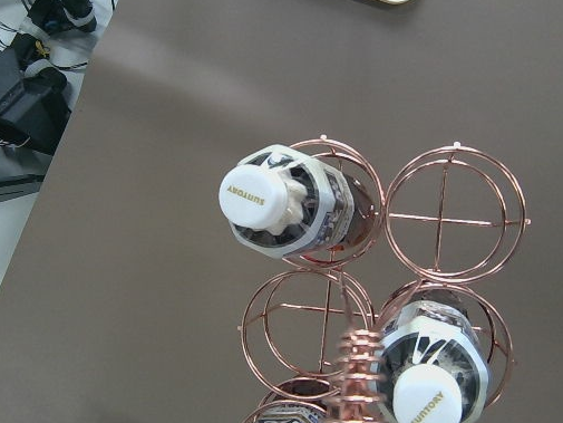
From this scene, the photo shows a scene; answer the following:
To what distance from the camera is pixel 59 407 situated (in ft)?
2.23

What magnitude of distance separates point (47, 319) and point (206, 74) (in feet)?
1.24

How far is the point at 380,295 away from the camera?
0.65 meters

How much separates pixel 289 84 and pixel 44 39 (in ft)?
1.25

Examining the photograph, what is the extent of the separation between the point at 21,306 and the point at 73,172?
18.7cm

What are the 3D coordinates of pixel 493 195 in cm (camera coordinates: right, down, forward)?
(26.2, -1.9, 63.3)

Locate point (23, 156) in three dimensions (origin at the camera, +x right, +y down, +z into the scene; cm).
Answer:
(-37.1, -7.9, 76.4)

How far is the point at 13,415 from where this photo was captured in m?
0.68

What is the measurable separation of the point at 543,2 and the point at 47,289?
72.1 cm

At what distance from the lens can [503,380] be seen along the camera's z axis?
0.62 m

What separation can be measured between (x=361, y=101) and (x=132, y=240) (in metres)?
0.34

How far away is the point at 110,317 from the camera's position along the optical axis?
674 millimetres

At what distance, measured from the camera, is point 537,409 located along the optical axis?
62.5 cm

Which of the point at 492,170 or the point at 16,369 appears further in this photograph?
the point at 16,369

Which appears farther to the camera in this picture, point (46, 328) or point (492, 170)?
point (46, 328)

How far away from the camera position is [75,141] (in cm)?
67.7

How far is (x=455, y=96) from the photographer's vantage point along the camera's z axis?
2.091 ft

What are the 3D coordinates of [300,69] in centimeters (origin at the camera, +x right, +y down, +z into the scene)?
(2.4, -17.8, 65.4)

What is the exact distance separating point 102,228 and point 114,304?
0.10 metres

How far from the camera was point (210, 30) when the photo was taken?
2.180ft
